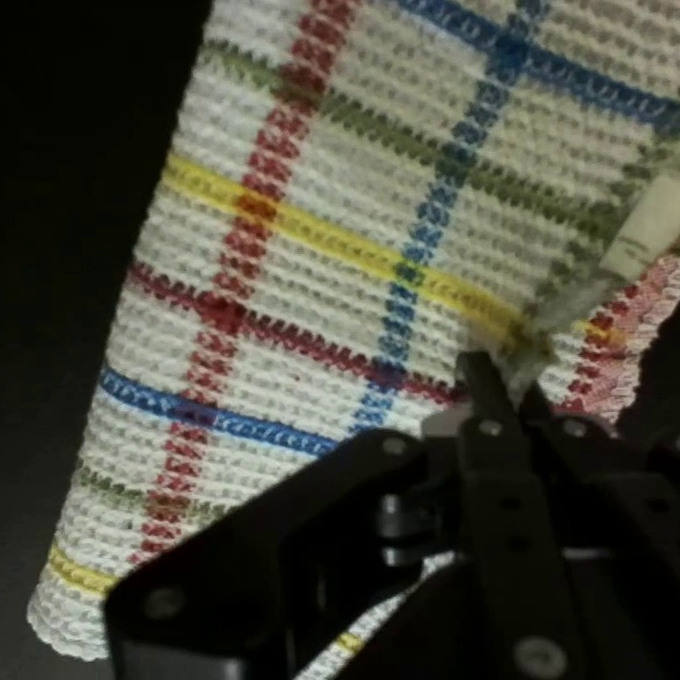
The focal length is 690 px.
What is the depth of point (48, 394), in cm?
20.8
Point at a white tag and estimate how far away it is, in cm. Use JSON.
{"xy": [668, 209], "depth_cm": 17.9}
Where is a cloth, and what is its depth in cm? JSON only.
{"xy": [425, 143], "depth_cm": 16.8}
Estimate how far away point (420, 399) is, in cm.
18.8
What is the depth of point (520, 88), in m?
0.167
